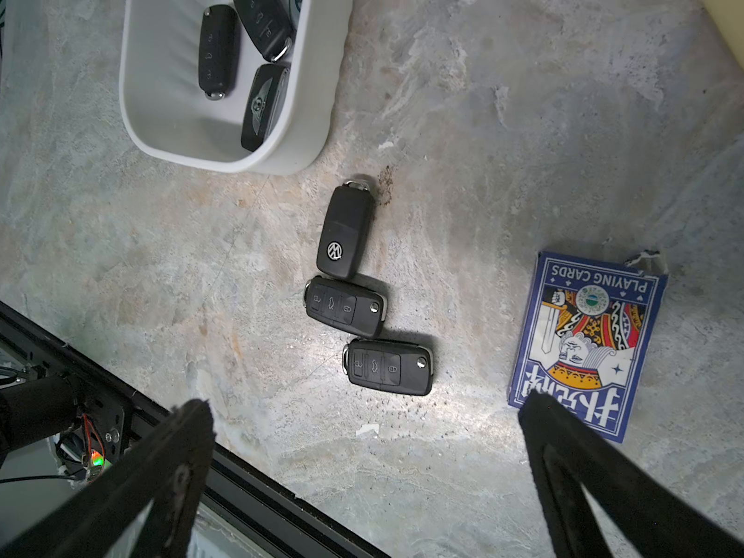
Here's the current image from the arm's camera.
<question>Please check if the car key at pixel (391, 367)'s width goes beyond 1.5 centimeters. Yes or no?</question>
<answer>yes</answer>
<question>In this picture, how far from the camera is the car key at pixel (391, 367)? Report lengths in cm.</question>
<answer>22.0 centimeters</answer>
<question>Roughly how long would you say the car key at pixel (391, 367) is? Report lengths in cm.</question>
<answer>6.6 centimeters</answer>
